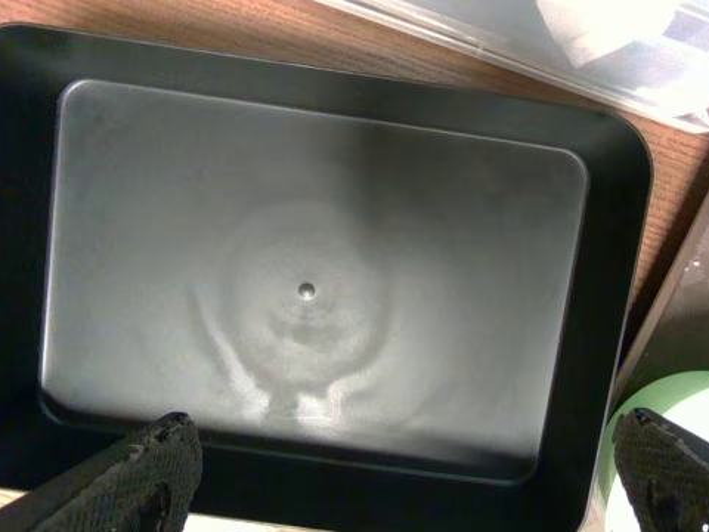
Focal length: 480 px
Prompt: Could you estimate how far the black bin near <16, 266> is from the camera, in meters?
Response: 0.230 meters.

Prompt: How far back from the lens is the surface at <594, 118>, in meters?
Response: 0.183 meters.

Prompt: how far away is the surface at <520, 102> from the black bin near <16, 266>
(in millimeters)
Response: 230 millimeters.

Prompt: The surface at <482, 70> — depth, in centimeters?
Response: 21.5 centimeters.

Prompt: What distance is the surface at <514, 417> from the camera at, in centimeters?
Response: 22.9 centimeters.

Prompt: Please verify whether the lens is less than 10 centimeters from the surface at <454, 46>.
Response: No.

